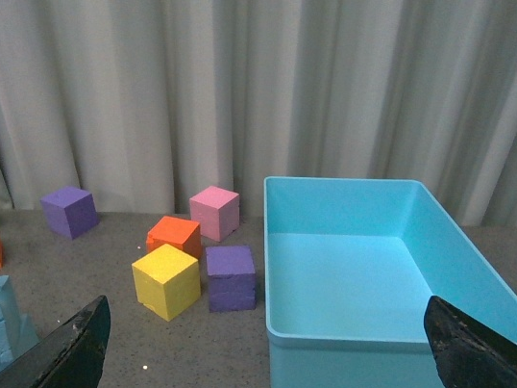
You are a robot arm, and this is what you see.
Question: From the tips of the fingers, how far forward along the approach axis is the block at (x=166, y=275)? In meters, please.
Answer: 0.285 m

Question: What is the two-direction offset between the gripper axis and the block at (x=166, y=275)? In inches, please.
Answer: 3.2 in left, 8.5 in down

